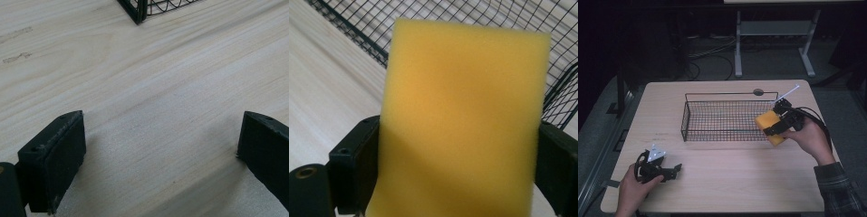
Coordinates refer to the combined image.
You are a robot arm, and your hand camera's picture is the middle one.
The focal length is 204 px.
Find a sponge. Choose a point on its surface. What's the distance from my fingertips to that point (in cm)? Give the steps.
Where the fingertips would meet: at (448, 128), depth ≈ 11.2 cm
Sponge: at (459, 122), depth ≈ 8.4 cm
Ahead = object depth − fingertip depth = 8.4 − 11.2 = -2.8 cm
Right of the fingertips ≈ 0.2 cm
Down from the fingertips ≈ -0.4 cm
Straight-line distance = √(ahead² + right² + down²) = √((-2.8)² + 0.2² + (-0.4)²) = 2.8 cm
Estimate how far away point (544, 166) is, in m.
0.081
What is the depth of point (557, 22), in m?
0.245
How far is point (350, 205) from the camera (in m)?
0.069
